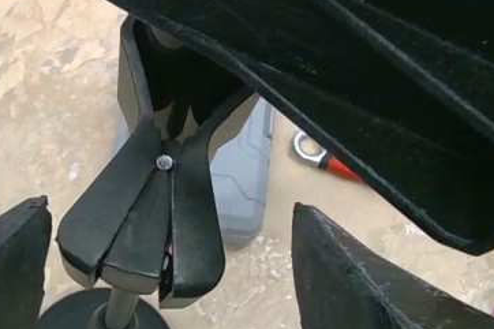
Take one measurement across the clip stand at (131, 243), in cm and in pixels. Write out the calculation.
Real span ≈ 4.0 cm
Edge pixels: (60, 221), (223, 272)
Span in pixels = √((223 - 60)² + (272 - 221)²) = 171 px
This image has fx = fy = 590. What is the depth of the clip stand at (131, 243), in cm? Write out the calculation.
Distance from the camera = focal length × real span / span in pixels = 590 × 4.0 / 171 = 13.8 cm
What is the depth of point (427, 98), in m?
0.086
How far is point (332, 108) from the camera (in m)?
0.094
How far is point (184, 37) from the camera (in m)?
0.099
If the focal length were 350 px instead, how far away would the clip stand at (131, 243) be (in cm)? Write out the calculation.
Distance from the camera = focal length × real span / span in pixels = 350 × 4.0 / 171 = 8.2 cm
